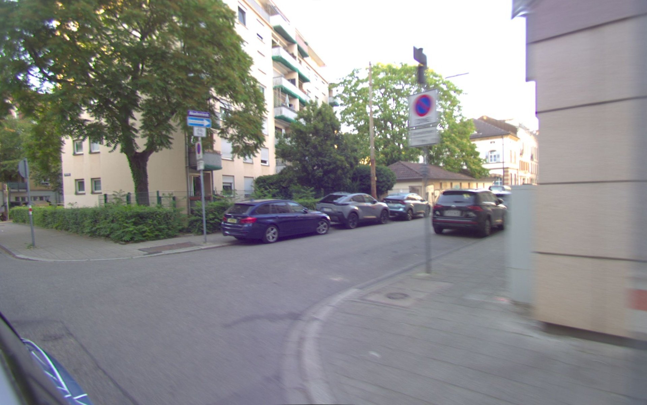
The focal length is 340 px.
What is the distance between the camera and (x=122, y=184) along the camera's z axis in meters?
22.9

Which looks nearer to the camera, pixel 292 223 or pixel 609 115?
pixel 609 115

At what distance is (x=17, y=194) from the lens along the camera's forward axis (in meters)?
46.1

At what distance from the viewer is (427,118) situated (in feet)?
19.5

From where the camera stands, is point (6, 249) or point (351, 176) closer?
point (6, 249)

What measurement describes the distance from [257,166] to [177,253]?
19985 mm

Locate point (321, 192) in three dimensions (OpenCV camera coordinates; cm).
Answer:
(18, -60, 2230)

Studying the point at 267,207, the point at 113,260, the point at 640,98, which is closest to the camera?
the point at 640,98

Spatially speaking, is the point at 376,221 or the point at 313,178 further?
the point at 313,178

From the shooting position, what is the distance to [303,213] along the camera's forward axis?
12521 mm

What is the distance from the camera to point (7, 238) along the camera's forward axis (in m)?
15.0

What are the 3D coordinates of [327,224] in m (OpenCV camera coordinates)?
(0.37, 0.92, 13.45)

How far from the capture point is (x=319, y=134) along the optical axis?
2015 cm

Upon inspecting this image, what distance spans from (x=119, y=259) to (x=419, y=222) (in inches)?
584

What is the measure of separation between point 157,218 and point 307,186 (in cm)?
1165

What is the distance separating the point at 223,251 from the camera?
10.5m

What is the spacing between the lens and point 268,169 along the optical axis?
104 ft

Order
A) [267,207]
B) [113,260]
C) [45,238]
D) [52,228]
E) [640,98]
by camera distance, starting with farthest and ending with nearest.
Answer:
[52,228] → [45,238] → [267,207] → [113,260] → [640,98]

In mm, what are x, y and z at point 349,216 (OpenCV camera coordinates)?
(1382, 647, 15182)

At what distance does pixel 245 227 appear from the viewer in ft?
35.1

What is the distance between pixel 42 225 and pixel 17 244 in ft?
28.4

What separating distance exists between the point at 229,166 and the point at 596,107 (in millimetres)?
24712

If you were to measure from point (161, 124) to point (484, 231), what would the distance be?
13.6 meters
